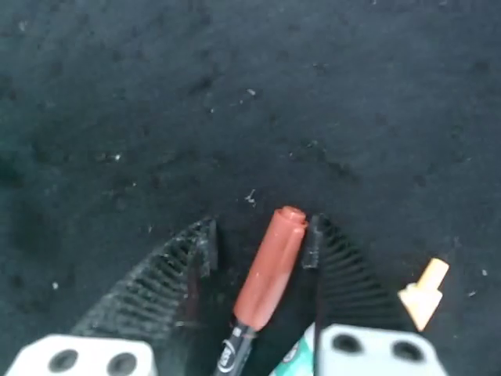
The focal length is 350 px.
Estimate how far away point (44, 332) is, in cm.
13.4
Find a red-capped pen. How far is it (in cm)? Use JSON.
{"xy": [270, 267], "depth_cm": 12.2}
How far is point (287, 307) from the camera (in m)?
0.133
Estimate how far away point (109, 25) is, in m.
0.108
